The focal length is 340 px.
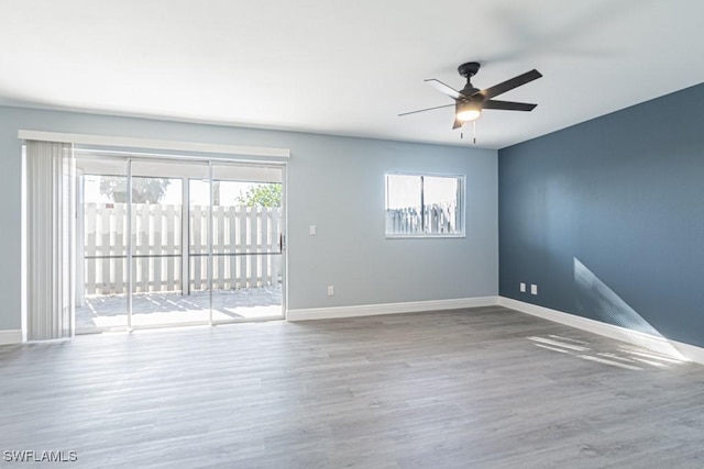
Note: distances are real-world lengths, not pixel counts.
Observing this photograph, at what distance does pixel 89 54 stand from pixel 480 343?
14.2 feet

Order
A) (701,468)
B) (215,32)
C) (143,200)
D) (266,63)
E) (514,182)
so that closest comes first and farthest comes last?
(701,468) → (215,32) → (266,63) → (143,200) → (514,182)

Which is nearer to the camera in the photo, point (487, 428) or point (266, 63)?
point (487, 428)

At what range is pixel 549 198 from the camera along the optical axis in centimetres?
469

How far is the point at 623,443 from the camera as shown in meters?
1.91

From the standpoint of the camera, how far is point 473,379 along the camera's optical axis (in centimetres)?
273

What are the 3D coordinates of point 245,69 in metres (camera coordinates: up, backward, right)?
(1.38, -2.83, -0.89)

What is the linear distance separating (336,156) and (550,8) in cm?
307

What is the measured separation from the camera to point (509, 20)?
2158mm

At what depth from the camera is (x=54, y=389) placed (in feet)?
8.38

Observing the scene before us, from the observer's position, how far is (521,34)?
2.31m

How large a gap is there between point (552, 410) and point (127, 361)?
3.51m

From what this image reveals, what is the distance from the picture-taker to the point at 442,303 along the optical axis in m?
5.25

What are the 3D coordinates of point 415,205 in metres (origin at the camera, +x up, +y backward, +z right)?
(0.45, -5.28, 0.99)

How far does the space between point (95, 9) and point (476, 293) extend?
5455 millimetres

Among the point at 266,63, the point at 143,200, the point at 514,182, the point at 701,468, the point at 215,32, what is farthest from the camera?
the point at 514,182

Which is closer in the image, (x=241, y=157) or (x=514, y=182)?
(x=241, y=157)

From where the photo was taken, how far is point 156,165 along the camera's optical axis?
430cm

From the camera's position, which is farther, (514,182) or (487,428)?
(514,182)

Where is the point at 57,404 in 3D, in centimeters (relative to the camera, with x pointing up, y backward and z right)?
(-117, -232, -202)

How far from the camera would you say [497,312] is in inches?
198

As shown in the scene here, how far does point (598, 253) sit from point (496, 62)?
2.72 metres

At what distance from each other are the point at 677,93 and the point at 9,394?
621 cm
